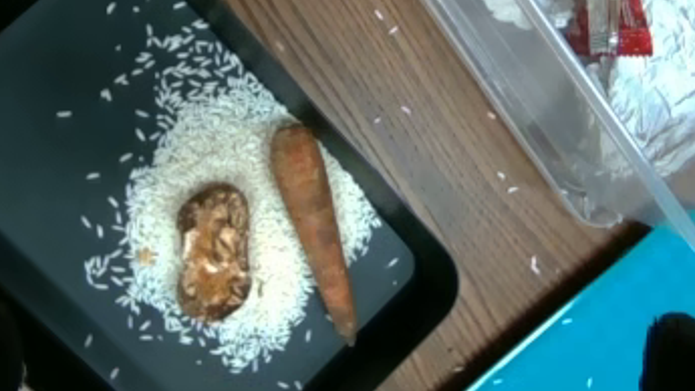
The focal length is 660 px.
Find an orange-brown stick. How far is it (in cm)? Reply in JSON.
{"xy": [295, 146], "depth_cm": 33.1}
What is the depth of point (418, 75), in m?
0.375
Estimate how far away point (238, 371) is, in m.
0.353
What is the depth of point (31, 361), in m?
0.322
